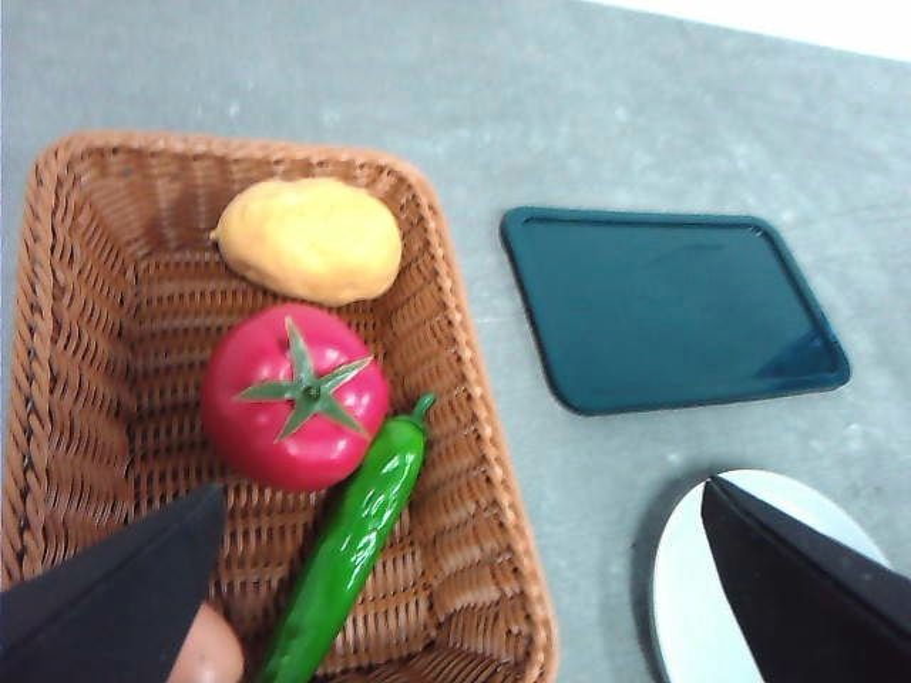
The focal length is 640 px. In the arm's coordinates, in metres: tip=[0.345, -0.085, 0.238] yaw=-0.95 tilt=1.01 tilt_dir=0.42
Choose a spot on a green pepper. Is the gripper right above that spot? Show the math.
Green pepper: at (349, 547)
Where the gripper would land: (327, 674)
Gap right in the picture ~ 0.000 m
Gap up in the picture ~ 0.044 m
Picture right, in the arm's axes = (cos(yaw), sin(yaw)) = (cos(-0.95), sin(-0.95)) = (0.582, -0.813)
Picture up, in the arm's axes = (-sin(yaw), cos(yaw)) = (0.813, 0.582)
Move = gap right * picture right + gap up * picture up = 0.000 * (0.582, -0.813) + 0.044 * (0.813, 0.582) = (0.036, 0.026) m
New position = tip + move = (0.345, -0.085) + (0.036, 0.026) = (0.381, -0.059) m
Length of the move = sqrt(0.036**2 + 0.026**2) = 0.044 m
Lined up (within 0.02 m)? 0.044 >= 0.02, so no
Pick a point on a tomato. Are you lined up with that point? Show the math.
Tomato: at (295, 397)
Where the gripper would land: (327, 674)
Gap right in the picture ~ -0.034 m
Gap up in the picture ~ 0.090 m
Picture right, in the arm's axes = (cos(yaw), sin(yaw)) = (cos(-0.95), sin(-0.95)) = (0.582, -0.813)
Picture up, in the arm's axes = (-sin(yaw), cos(yaw)) = (0.813, 0.582)
Move = gap right * picture right + gap up * picture up = -0.034 * (0.582, -0.813) + 0.090 * (0.813, 0.582) = (0.053, 0.080) m
New position = tip + move = (0.345, -0.085) + (0.053, 0.080) = (0.398, -0.005) m
Length of the move = sqrt(0.053**2 + 0.080**2) = 0.096 m
Lined up (within 0.02 m)? 0.096 >= 0.02, so no
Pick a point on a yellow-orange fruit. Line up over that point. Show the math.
Yellow-orange fruit: at (309, 239)
Where the gripper would land: (327, 674)
Gap right in the picture ~ -0.040 m
Gap up in the picture ~ 0.180 m
Picture right, in the arm's axes = (cos(yaw), sin(yaw)) = (cos(-0.95), sin(-0.95)) = (0.582, -0.813)
Picture up, in the arm's axes = (-sin(yaw), cos(yaw)) = (0.813, 0.582)
Move = gap right * picture right + gap up * picture up = -0.040 * (0.582, -0.813) + 0.180 * (0.813, 0.582) = (0.123, 0.137) m
New position = tip + move = (0.345, -0.085) + (0.123, 0.137) = (0.468, 0.052) m
Length of the move = sqrt(0.123**2 + 0.137**2) = 0.184 m
Lined up to begin with (within 0.02 m)? 0.184 >= 0.02, so no
